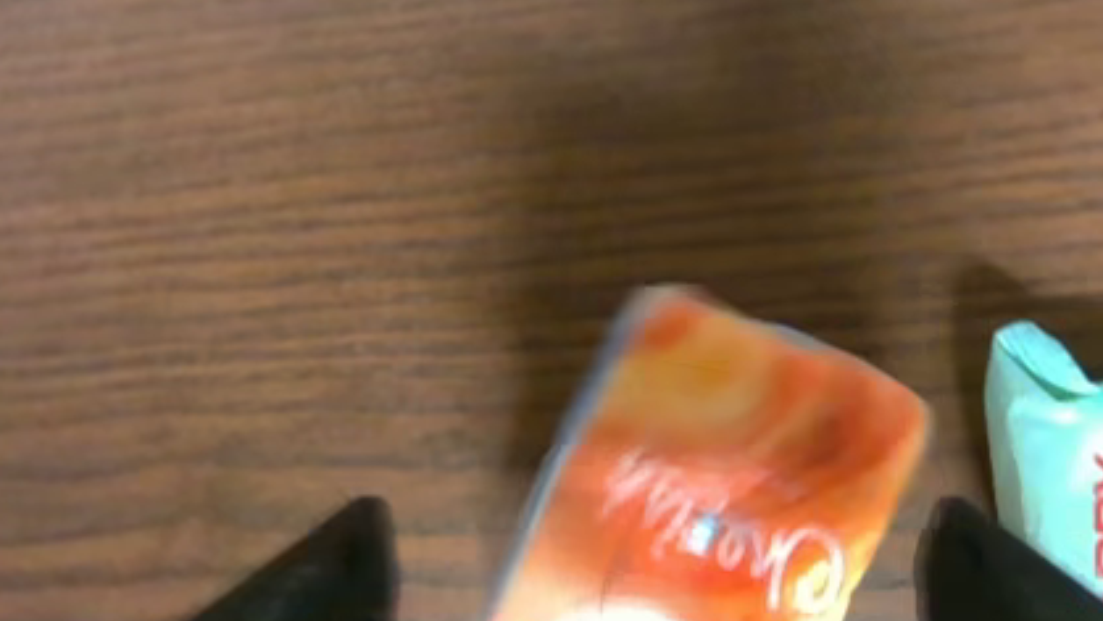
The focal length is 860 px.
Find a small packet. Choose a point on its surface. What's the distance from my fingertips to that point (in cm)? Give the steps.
Where the fingertips would meet: pixel (642, 549), depth ≈ 9.5 cm
Small packet: pixel (730, 467), depth ≈ 13.3 cm
Forward = object depth − fingertip depth = 13.3 − 9.5 = 3.8 cm
Right of the fingertips ≈ 1.3 cm
Down from the fingertips ≈ 0.1 cm
Total distance = √(forward² + right² + down²) = √(3.8² + 1.3² + 0.1²) = 4.0 cm
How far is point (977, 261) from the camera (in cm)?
17.1
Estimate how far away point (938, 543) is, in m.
0.090
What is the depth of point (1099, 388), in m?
0.141
